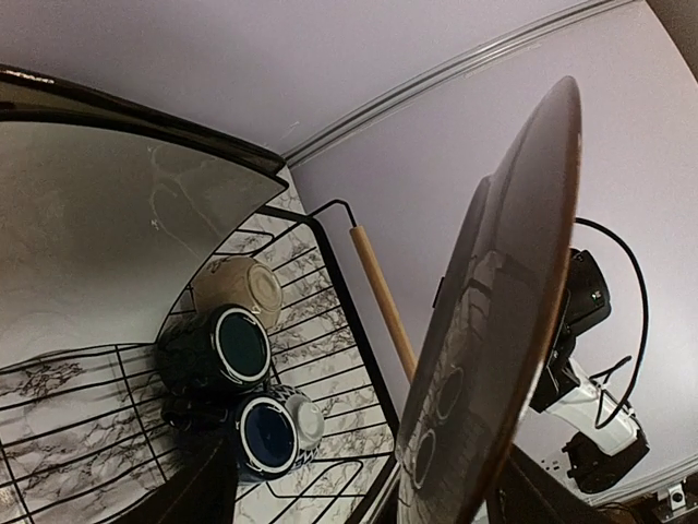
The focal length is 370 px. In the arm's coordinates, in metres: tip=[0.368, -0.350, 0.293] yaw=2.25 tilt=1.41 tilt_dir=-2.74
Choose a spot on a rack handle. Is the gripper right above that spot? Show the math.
Rack handle: at (366, 255)
Going straight down, the gripper lands at: (359, 460)
Error right in the image ≈ 0.163 m
Error up in the image ≈ 0.301 m
Image right, in the arm's axes = (cos(yaw), sin(yaw)) = (cos(2.25), sin(2.25)) = (-0.628, 0.778)
Image up, in the arm's axes = (-sin(yaw), cos(yaw)) = (-0.778, -0.628)
Move = error right × image right + error up × image up = 0.163 × (-0.628, 0.778) + 0.301 × (-0.778, -0.628) = (-0.337, -0.062) m
New position = tip + move = (0.368, -0.350) + (-0.337, -0.062) = (0.031, -0.412) m
Length of the move = √((-0.337)² + (-0.062)²) = 0.343 m
Lined up (within 0.02 m)? 0.343 ≥ 0.02, so no
